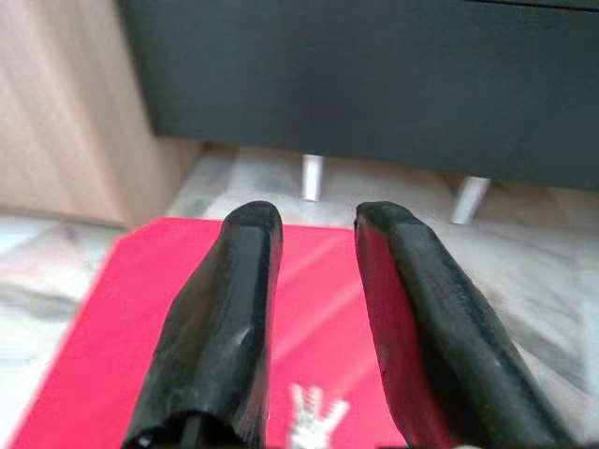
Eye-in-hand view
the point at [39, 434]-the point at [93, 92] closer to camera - The point at [39, 434]
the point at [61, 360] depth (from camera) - 25.5 centimeters
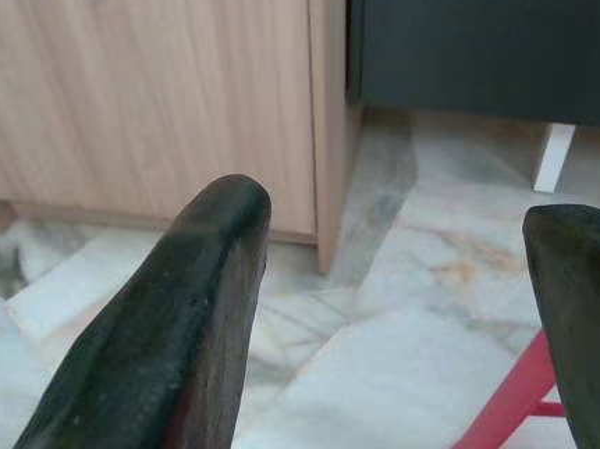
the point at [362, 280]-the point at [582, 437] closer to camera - The point at [582, 437]
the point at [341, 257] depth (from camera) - 92.3 centimeters
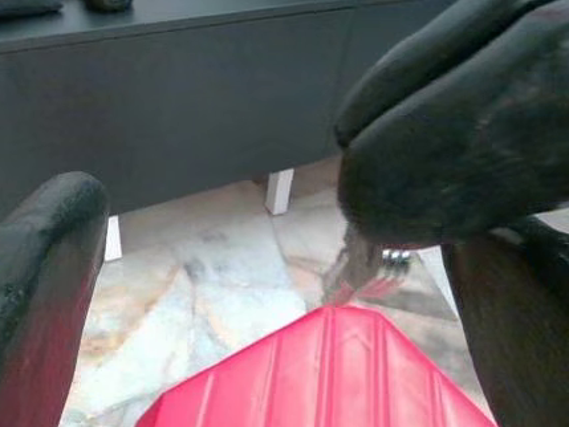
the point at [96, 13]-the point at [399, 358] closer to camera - The point at [399, 358]
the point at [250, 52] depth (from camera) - 82.9 centimeters
